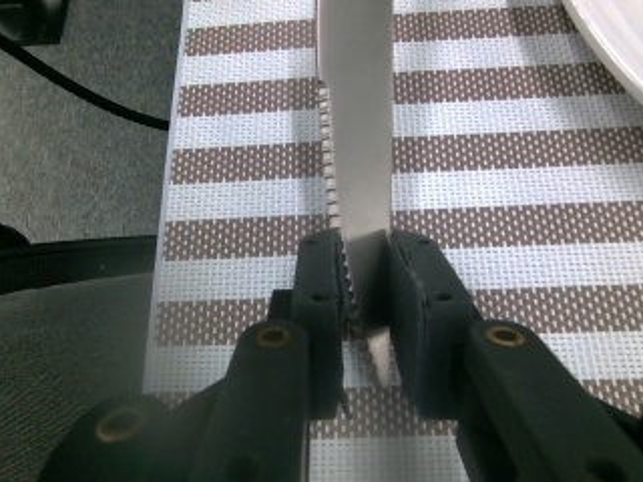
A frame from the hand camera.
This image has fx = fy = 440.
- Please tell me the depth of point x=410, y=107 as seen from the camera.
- approx. 0.129m
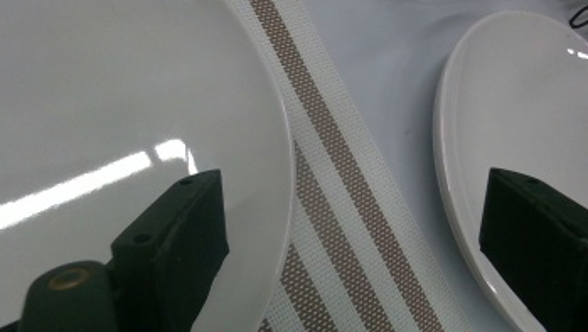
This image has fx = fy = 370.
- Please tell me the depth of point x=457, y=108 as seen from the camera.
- approx. 0.182m
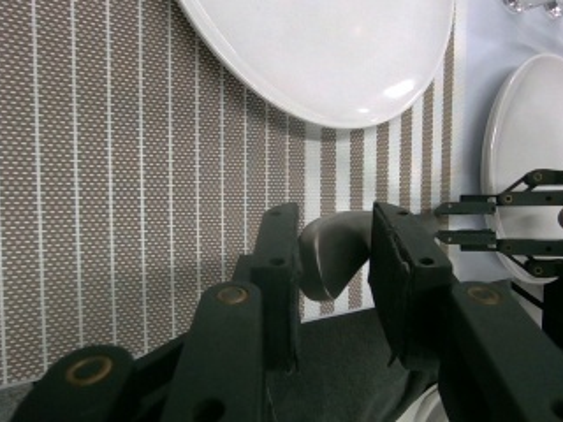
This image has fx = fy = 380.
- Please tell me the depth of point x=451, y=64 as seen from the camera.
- approx. 0.284m
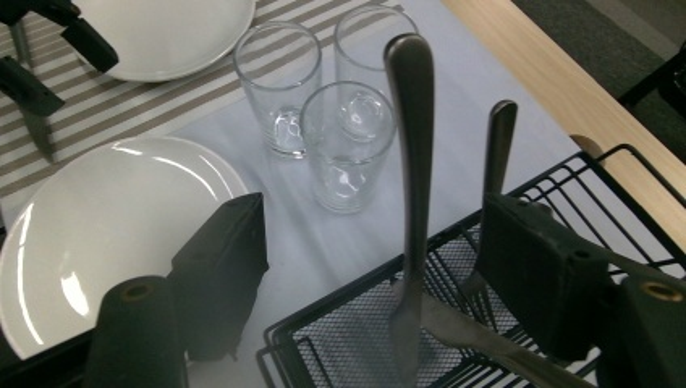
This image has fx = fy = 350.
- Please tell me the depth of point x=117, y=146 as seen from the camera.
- approx. 0.314m
